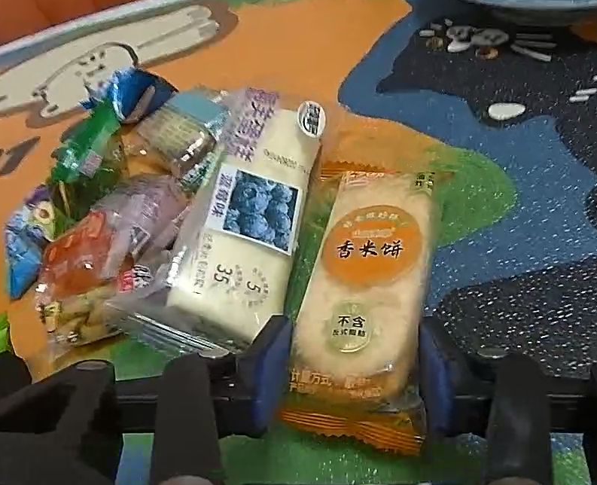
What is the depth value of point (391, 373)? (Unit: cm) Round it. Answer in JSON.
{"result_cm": 13}
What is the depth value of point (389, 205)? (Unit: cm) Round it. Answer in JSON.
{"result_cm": 16}
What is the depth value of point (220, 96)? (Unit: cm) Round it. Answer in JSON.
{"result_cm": 29}
